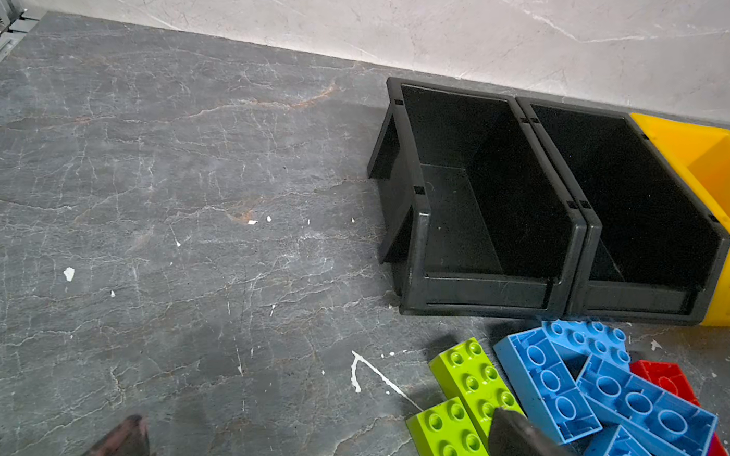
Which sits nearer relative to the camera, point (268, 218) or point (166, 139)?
point (268, 218)

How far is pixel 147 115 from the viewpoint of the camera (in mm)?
324

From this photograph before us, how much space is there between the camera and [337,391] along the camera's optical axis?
0.22 metres

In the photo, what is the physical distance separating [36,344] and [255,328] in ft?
0.43

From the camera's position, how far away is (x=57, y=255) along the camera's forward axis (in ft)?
0.73

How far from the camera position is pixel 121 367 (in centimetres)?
19.4

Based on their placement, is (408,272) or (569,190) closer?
(408,272)

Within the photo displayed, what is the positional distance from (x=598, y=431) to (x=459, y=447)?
10.3 cm

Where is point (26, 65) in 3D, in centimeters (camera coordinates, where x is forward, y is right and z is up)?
(32.2, -34.4, 15.4)

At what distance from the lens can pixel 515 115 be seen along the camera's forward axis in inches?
12.65

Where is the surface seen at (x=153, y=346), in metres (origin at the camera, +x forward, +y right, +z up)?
(0.206, -0.136, -0.071)

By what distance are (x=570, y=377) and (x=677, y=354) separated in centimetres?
13.4

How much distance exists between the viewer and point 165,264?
0.789 feet

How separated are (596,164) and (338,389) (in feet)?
1.09

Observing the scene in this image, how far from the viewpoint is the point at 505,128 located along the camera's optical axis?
33.0cm

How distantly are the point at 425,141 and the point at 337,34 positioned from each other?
22.8cm

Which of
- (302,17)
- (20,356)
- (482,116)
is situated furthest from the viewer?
(302,17)

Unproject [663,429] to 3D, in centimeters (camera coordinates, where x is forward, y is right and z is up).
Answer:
(23.7, 18.4, -11.8)

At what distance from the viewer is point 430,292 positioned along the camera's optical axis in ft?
0.82

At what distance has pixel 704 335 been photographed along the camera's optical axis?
0.34 metres

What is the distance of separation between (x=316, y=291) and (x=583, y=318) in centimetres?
20.5

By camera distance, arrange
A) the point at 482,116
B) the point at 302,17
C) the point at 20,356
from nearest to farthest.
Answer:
the point at 20,356 → the point at 482,116 → the point at 302,17

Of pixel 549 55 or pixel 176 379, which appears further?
pixel 549 55
